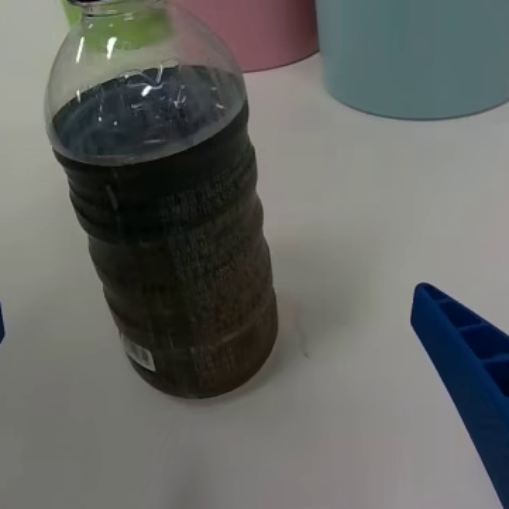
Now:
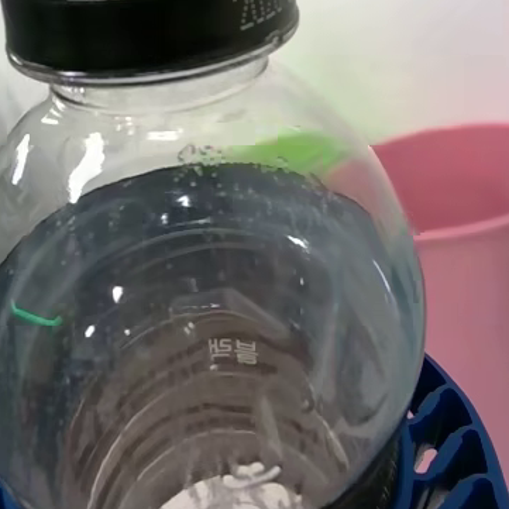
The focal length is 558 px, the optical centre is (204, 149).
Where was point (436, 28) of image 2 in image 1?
out of view
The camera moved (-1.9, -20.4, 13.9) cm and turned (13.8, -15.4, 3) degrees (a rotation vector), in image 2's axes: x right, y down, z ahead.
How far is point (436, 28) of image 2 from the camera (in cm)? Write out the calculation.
Match in image 1: out of view, so can't triangulate
Estimated depth ~ 40.5 cm
